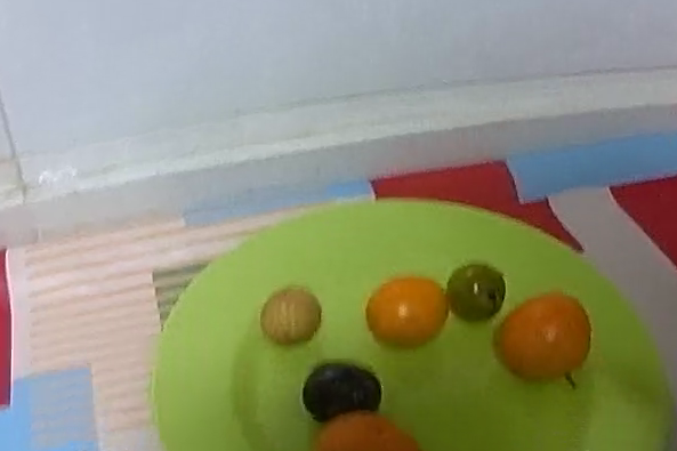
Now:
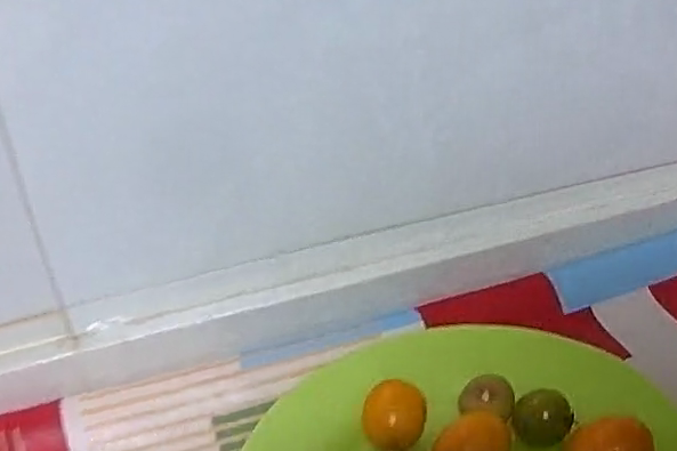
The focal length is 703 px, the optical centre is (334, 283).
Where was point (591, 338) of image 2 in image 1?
[545, 227]
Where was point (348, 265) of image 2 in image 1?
[304, 132]
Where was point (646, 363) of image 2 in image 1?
[600, 259]
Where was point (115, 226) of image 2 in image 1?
[73, 76]
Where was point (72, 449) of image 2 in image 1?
[13, 298]
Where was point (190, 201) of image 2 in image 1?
[148, 55]
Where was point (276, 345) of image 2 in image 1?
[225, 206]
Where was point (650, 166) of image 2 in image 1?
[621, 70]
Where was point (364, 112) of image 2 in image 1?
out of view
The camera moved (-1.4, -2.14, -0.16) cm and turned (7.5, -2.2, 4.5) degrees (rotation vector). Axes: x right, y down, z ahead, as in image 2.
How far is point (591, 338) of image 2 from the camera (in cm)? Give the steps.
Same point in image 1: (545, 227)
Lens distortion: too large to triangulate
Depth ≈ 38.1 cm
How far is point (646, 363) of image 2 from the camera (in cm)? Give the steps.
Same point in image 1: (600, 259)
Lens distortion: too large to triangulate
Depth ≈ 36.1 cm
